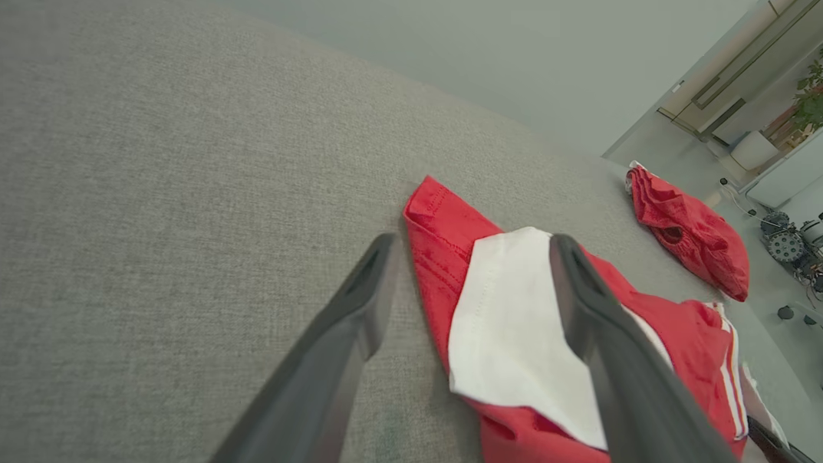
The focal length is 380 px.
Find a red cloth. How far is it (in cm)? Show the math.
Location: (692, 231)
Endpoints: (629, 172), (748, 283)
Apparent span = sqrt((748 - 629)**2 + (283 - 172)**2) = 163 px
Actual span ~ 18.4 cm
Distance from the camera = focal length * actual span / apparent span = 380 * 18.4 / 163 = 42.9 cm
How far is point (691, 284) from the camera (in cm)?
40.7
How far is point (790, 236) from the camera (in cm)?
222.2
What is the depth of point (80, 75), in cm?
16.7
